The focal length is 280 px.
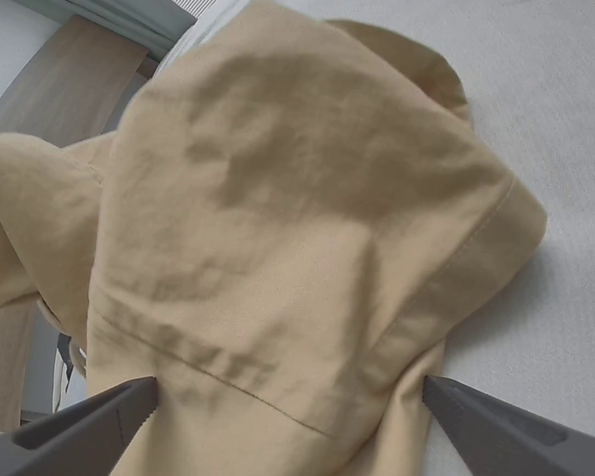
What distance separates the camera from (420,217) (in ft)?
0.27

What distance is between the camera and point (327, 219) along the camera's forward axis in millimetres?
88

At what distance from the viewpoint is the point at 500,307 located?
0.09 metres

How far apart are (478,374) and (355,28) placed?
0.14 m

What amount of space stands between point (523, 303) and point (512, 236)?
2.9cm

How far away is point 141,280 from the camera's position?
0.290 ft

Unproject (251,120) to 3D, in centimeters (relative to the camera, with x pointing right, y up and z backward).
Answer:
(-1.4, 3.7, -8.6)

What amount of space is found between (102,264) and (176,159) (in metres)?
0.05

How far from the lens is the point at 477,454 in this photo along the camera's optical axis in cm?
5.7

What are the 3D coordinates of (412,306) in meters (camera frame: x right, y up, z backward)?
(0.033, -0.020, -0.078)

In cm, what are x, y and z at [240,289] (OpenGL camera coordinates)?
(-1.8, -1.6, -8.7)

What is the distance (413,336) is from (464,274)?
24 millimetres

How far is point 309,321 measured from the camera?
7.9 cm

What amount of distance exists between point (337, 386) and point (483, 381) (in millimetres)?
56

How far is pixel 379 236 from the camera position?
8.5cm

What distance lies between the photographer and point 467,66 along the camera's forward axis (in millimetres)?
121

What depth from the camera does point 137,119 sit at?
0.307ft

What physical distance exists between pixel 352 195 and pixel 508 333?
73 millimetres

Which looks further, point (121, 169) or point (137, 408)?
point (121, 169)
